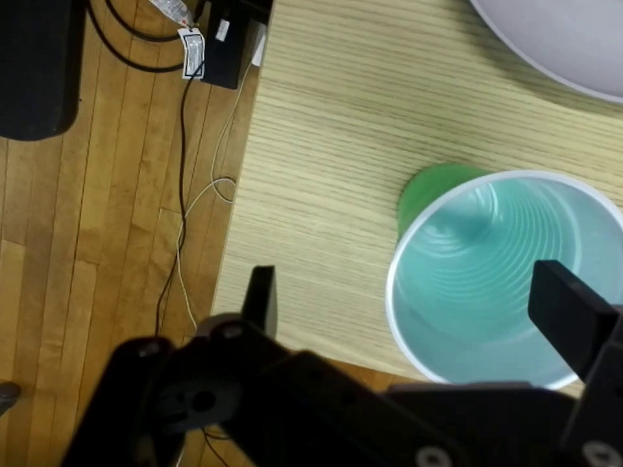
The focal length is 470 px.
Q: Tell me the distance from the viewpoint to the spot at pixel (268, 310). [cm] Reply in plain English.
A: Maybe 13.1 cm.
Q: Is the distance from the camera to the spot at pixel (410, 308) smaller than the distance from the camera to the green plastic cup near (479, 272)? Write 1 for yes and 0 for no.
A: 1
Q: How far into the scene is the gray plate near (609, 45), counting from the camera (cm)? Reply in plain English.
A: Depth: 24.8 cm.
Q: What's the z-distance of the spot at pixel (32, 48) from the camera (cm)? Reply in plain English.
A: The depth is 22.4 cm.
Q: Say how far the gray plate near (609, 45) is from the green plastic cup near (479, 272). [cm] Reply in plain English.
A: Around 13.8 cm.
